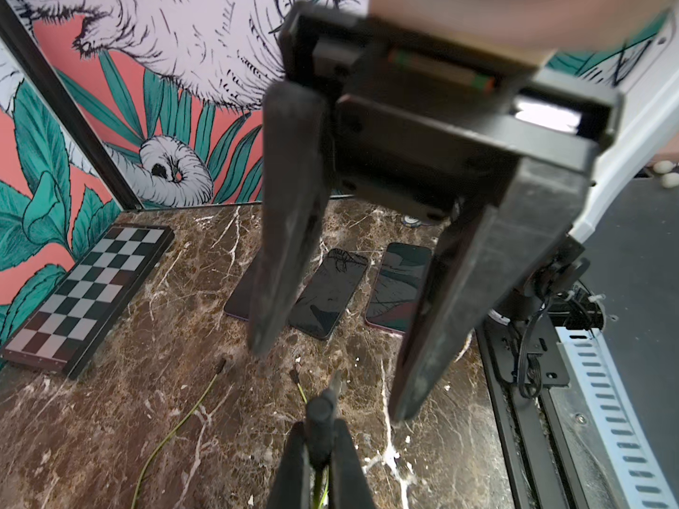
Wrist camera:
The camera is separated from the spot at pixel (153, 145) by 0.666 m.
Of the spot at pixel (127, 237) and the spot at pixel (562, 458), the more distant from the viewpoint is the spot at pixel (127, 237).
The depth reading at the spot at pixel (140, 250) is 0.568 m.
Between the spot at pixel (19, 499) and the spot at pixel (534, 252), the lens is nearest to the spot at pixel (534, 252).
